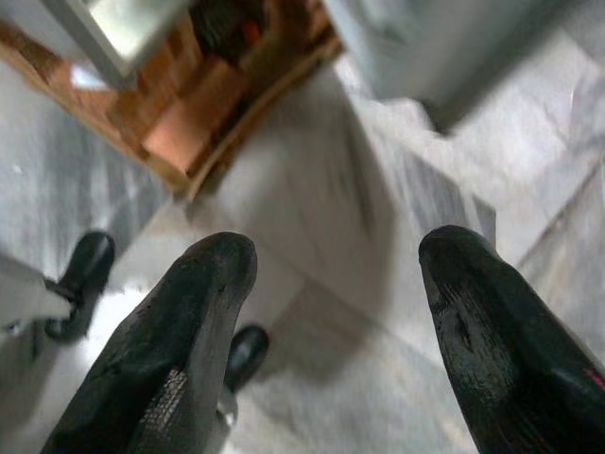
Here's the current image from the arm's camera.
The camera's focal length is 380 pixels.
Find the depth of the surface at 36,419. Report lengths in metres. A rough figure will do. 0.61 meters
Find the depth of the surface at 86,283. Report lengths in metres. A rough figure will do. 0.64 meters
Find the depth of the surface at 438,224. Report lengths in metres. A rough figure will do. 0.72 meters
Find the depth of the surface at 427,352. Report lengths in metres. A rough figure will do. 0.67 meters
Find the depth of the surface at 319,347. Report lengths in metres. A rough figure will do. 0.66 meters
Find the depth of the surface at 208,15. Report lengths in metres. A rough figure will do. 0.68 meters
Report the depth value at the surface at 377,328. Report lengths in metres. A rough figure will do. 0.67 meters
how far is it the surface at 208,15 to the surface at 36,419
Report lengths in metres. A rough figure will do. 0.73 meters
